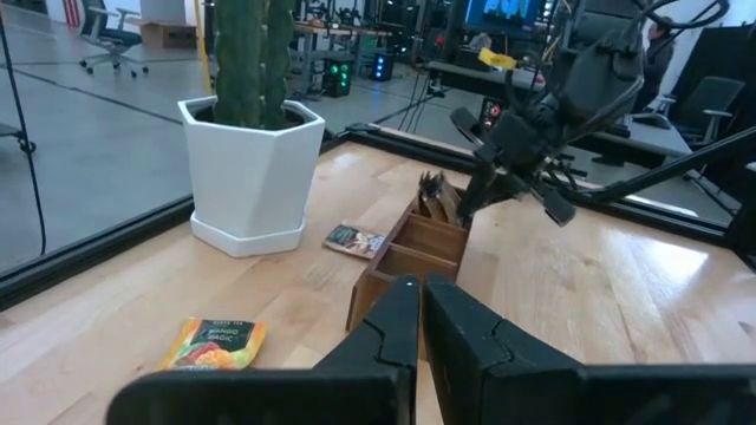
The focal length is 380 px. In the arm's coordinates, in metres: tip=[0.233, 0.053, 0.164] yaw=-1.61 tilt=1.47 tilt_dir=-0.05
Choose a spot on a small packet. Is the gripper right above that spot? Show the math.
Small packet: pixel (216, 344)
Going straight down, the gripper lands: below the image
Error right in the image ≈ -0.107 m
Error up in the image ≈ 0.127 m
Image right, in the arm's axes = (cos(yaw), sin(yaw)) = (cos(-1.61), sin(-1.61)) = (-0.039, -0.999)
Image up, in the arm's axes = (-sin(yaw), cos(yaw)) = (0.999, -0.039)
Move = error right × image right + error up × image up = -0.107 × (-0.039, -0.999) + 0.127 × (0.999, -0.039) = (0.131, 0.102) m
Goal = tip + move = (0.233, 0.053) + (0.131, 0.102) = (0.364, 0.155) m
Length of the move = √(0.131² + 0.102²) = 0.166 m
Lined up (within 0.02 m)? 0.166 ≥ 0.02, so no
